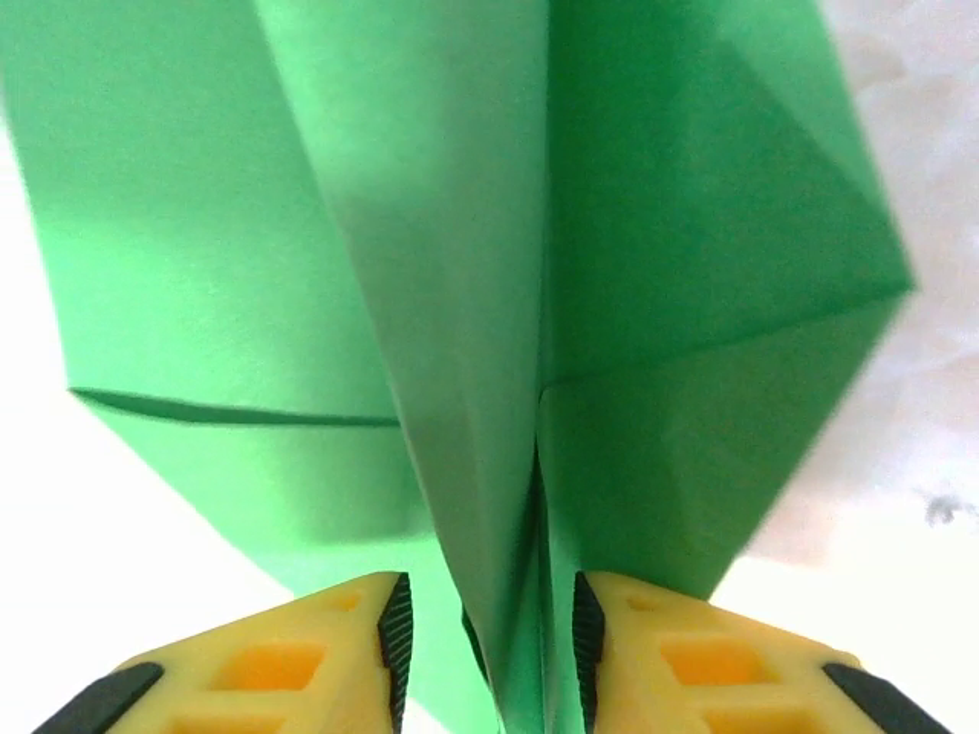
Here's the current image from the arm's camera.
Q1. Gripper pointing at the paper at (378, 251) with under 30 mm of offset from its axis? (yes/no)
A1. no

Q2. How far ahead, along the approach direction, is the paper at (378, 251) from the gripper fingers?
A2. 0.6 in or so.

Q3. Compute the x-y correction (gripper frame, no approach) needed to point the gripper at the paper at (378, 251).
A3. It's 0.6 in left and 2.0 in up.

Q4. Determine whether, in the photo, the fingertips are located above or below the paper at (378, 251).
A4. The fingertips appear below the paper at (378, 251) in the photo.

